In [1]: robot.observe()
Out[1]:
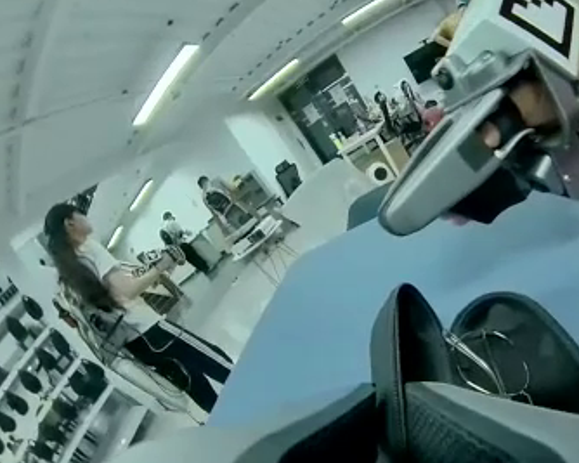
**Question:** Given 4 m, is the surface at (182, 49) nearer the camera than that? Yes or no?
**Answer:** Yes

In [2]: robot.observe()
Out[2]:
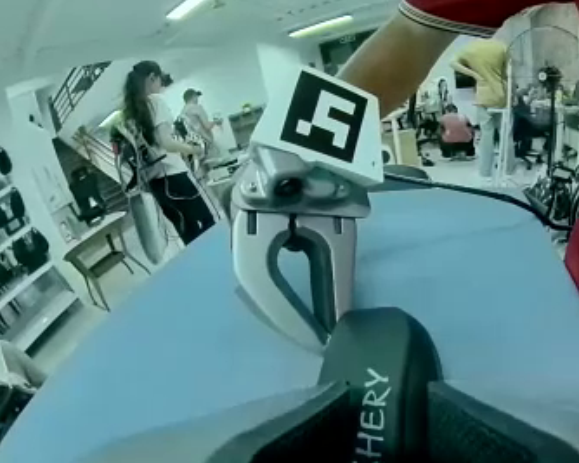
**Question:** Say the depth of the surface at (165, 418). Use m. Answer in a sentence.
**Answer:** The camera depth at the surface at (165, 418) is 0.21 m.

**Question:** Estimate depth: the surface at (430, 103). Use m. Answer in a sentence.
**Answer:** From where the picture was taken, the surface at (430, 103) is about 4.02 m away.

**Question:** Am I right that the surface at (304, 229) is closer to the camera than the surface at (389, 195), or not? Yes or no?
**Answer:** Yes

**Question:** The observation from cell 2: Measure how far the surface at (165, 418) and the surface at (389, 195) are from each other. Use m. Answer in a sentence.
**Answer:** The vector from the surface at (165, 418) to the surface at (389, 195) has a length of 0.47 m.

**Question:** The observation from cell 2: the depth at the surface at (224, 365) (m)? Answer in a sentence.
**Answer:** The surface at (224, 365) sits 0.24 m from the camera.

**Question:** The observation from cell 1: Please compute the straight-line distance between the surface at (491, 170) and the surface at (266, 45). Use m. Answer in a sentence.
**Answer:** The distance from the surface at (491, 170) to the surface at (266, 45) is 5.25 m.

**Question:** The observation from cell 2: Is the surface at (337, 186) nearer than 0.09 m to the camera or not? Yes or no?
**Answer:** No

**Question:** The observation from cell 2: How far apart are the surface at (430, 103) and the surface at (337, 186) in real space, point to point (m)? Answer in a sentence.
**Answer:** Measured in 3D, the distance from the surface at (430, 103) to the surface at (337, 186) is 5.06 m.

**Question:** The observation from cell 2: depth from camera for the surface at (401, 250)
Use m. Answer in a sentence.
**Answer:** In camera coordinates, the surface at (401, 250) has a depth of 0.30 m.

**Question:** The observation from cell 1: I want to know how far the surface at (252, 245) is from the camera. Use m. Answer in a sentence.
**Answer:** From where the picture was taken, the surface at (252, 245) is about 2.13 m away.

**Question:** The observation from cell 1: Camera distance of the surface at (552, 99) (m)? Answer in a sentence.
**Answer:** Looking through the camera, the surface at (552, 99) is about 0.09 m away.

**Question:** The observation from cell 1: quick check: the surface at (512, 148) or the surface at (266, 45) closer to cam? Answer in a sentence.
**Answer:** Out of the surface at (512, 148) and the surface at (266, 45), closest to the camera is the surface at (512, 148).

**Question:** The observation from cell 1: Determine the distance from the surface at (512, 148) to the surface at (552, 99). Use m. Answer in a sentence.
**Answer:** The distance from the surface at (512, 148) to the surface at (552, 99) is 0.04 m.

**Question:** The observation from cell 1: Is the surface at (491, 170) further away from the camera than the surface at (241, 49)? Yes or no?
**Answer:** No

